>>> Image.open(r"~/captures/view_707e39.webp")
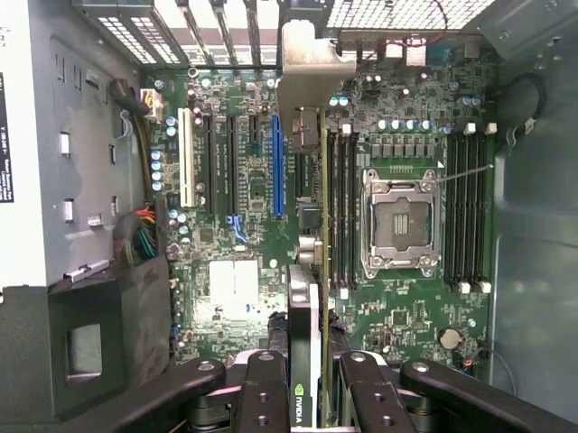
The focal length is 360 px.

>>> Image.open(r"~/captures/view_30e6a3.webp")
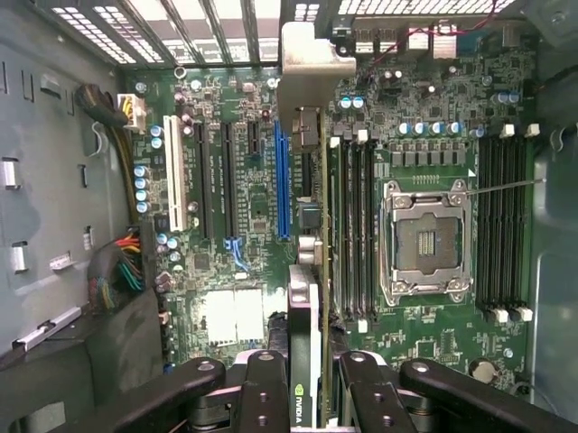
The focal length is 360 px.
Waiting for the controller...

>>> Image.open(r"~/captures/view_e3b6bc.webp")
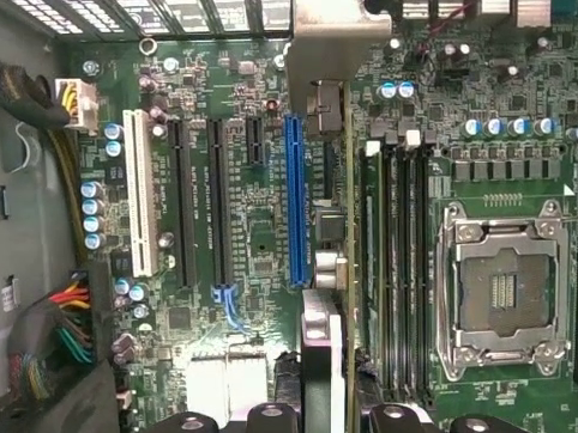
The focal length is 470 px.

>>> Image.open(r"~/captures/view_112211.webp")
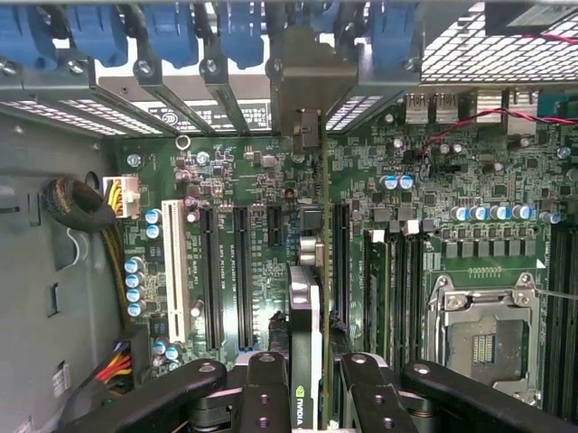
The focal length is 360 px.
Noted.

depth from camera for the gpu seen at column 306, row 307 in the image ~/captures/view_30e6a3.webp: About 13.1 cm
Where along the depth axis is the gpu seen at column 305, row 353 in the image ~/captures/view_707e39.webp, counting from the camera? About 12.8 cm
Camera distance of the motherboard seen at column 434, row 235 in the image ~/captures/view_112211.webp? About 22.7 cm
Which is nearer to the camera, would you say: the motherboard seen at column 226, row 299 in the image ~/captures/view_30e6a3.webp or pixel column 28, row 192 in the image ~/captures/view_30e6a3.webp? Pixel column 28, row 192 in the image ~/captures/view_30e6a3.webp
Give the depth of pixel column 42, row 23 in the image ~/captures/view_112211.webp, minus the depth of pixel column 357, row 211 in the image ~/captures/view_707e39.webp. -23.5 cm
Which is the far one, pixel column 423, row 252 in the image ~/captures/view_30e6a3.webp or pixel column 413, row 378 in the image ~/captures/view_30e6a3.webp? Pixel column 423, row 252 in the image ~/captures/view_30e6a3.webp
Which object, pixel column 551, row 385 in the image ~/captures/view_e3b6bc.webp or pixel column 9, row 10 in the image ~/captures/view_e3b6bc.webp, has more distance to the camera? Pixel column 551, row 385 in the image ~/captures/view_e3b6bc.webp
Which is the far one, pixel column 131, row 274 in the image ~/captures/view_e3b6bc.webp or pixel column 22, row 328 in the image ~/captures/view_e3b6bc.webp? Pixel column 131, row 274 in the image ~/captures/view_e3b6bc.webp
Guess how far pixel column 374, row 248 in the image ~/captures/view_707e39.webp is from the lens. About 33.4 cm
